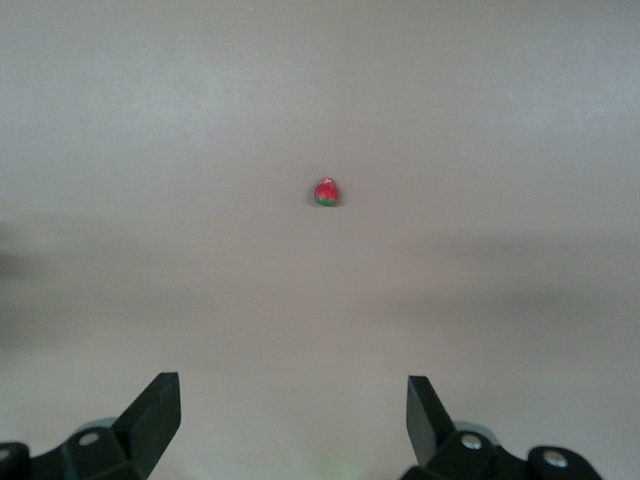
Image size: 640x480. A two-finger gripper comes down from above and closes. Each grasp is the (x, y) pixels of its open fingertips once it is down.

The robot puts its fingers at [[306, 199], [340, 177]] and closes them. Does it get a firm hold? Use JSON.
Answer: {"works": true}

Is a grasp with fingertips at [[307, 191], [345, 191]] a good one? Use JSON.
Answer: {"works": true}

